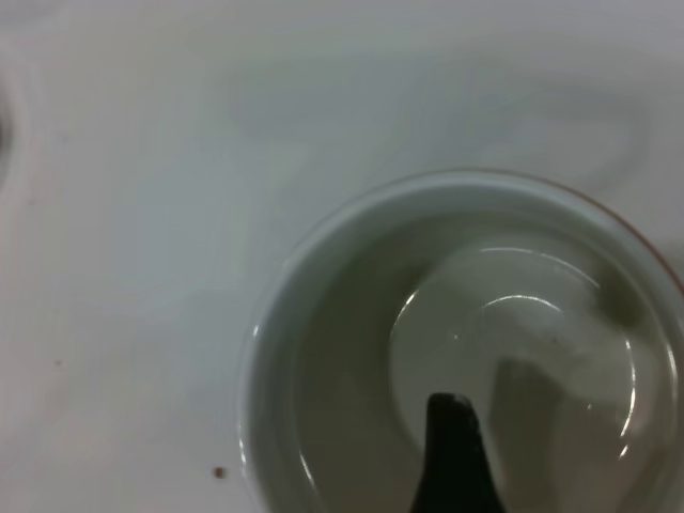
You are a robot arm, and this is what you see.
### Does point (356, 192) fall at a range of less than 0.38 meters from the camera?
yes

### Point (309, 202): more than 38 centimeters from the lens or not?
no

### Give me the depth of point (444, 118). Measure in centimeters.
The distance between the lens and point (444, 118) is 19 centimeters.

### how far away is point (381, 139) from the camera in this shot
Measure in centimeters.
The distance from the camera to point (381, 139) is 20 centimeters.

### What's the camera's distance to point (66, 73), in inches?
In camera coordinates, point (66, 73) has a depth of 10 inches.

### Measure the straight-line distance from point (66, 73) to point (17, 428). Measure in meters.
A straight line from point (66, 73) to point (17, 428) would be 0.13 meters long.

